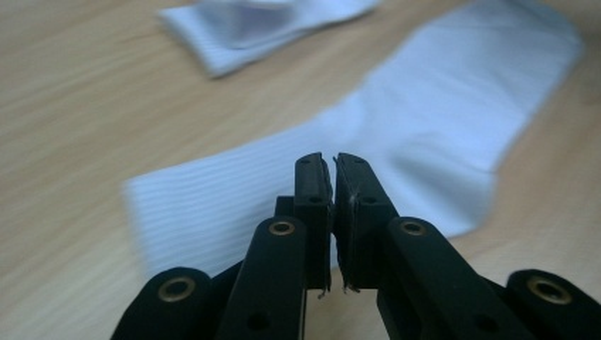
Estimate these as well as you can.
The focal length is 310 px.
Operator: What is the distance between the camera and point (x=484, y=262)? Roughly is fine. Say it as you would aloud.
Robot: Thirteen centimetres.
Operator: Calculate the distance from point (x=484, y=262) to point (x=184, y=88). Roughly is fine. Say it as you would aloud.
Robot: Seventeen centimetres.
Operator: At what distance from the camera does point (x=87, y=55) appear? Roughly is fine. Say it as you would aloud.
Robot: Nineteen centimetres.
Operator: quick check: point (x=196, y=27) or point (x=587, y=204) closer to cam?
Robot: Point (x=587, y=204).
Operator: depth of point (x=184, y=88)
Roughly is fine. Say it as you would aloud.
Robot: Eighteen centimetres.
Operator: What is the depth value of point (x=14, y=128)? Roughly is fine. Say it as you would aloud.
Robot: Sixteen centimetres.
